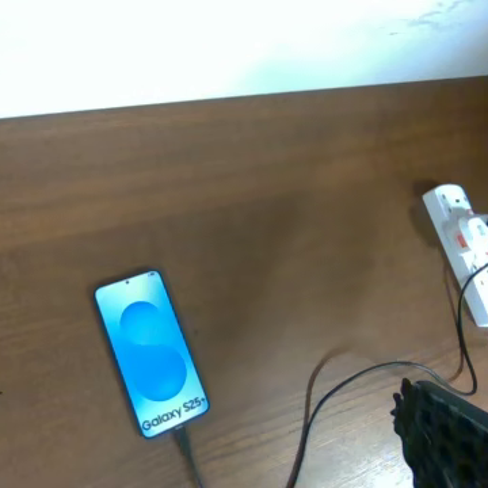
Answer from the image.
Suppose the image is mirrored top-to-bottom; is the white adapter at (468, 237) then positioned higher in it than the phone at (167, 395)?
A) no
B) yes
A)
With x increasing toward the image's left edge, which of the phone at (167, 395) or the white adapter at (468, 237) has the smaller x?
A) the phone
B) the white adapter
B)
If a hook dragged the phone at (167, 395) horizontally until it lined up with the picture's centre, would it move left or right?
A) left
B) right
B)
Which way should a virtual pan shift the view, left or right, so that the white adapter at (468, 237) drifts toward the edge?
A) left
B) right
A)
